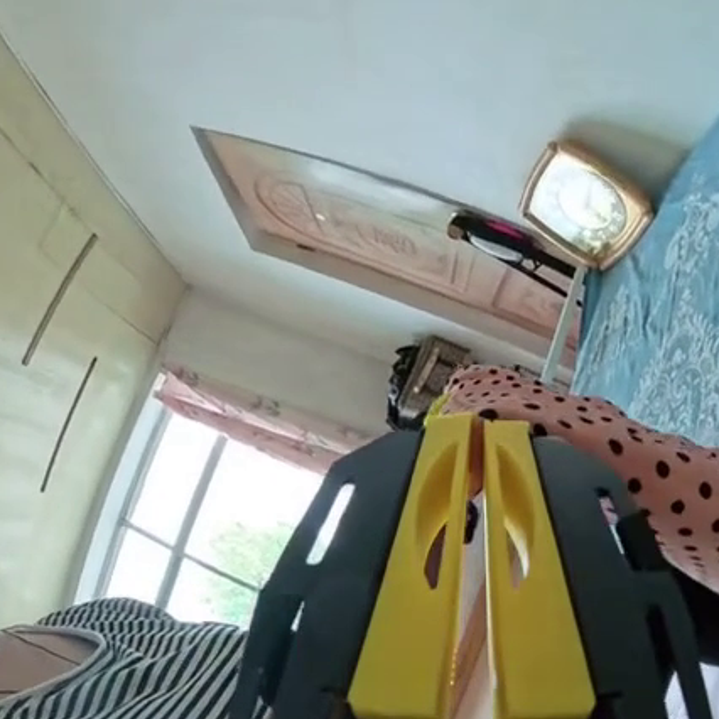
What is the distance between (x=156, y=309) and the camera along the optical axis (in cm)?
429.5

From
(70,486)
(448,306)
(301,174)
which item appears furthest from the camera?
(70,486)

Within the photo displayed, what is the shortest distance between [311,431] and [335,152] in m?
2.58

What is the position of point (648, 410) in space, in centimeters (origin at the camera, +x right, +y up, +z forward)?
(59.6, -9.4, 85.0)

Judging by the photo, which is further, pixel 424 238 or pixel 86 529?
pixel 86 529

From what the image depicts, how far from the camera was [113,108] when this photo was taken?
225.7cm

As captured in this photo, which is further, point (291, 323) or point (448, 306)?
point (291, 323)

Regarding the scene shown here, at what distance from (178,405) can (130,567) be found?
1.72m

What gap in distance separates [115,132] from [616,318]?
9.219 ft

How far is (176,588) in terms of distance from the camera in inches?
164.22

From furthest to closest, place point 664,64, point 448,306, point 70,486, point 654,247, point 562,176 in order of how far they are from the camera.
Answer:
point 70,486, point 448,306, point 562,176, point 654,247, point 664,64

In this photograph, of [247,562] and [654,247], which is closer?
[654,247]

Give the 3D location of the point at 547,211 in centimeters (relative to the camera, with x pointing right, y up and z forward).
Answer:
(65.7, 55.7, 159.7)

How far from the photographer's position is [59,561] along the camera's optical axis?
3854mm

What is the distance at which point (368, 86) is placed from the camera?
154.2cm

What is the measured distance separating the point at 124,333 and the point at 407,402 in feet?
8.52

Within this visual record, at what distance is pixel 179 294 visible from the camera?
14.903 ft

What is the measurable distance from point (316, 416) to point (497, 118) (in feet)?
10.24

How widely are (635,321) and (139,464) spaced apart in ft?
15.44

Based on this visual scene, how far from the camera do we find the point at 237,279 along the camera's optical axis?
157.13 inches

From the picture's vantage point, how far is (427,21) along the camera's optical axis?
1.19m

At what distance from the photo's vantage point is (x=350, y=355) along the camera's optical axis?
4.25 metres

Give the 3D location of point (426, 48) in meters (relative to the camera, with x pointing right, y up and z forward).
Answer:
(0.150, 0.949, 1.283)
